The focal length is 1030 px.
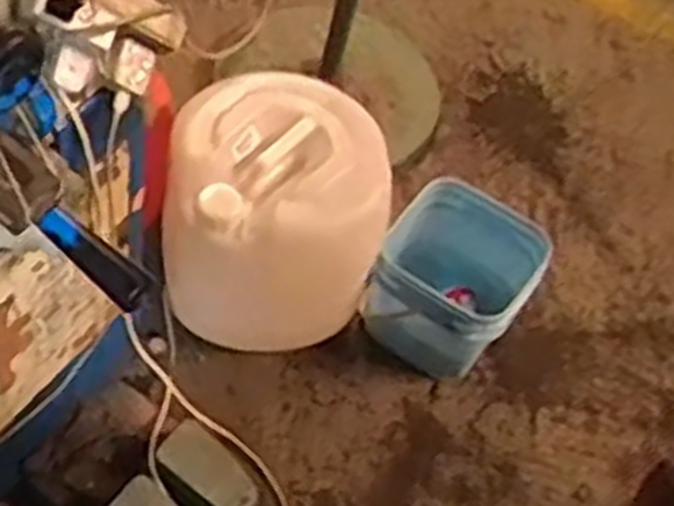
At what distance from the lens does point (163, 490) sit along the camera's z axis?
52.34 inches

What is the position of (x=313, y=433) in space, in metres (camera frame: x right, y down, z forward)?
(-0.036, 0.263, 1.518)

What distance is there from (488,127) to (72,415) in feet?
3.259

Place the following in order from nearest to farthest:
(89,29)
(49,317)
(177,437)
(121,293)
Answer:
1. (121,293)
2. (89,29)
3. (49,317)
4. (177,437)

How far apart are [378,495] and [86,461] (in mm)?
420

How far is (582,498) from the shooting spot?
1.576 metres

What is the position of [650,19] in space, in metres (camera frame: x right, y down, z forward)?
(0.630, -0.477, 2.261)

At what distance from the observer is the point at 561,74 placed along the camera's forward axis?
2117 mm

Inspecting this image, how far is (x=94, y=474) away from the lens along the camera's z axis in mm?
1351

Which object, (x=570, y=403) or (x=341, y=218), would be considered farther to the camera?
(x=570, y=403)

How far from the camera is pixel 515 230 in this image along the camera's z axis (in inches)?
63.21

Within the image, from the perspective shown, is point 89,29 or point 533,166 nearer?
point 89,29

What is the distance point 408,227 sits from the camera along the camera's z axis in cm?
163.3

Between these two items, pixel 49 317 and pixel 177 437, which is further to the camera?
pixel 177 437

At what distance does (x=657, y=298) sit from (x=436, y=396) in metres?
0.438

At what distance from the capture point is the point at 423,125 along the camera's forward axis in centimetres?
189.6

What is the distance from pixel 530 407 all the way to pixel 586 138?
0.604 meters

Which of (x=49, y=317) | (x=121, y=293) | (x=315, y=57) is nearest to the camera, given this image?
(x=121, y=293)

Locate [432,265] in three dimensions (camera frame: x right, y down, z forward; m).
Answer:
(0.146, 0.020, 1.671)

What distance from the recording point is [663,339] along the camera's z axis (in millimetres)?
1785

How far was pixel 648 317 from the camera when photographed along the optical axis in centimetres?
179.9

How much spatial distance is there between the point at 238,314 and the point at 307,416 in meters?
0.203

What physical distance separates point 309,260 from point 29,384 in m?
0.474
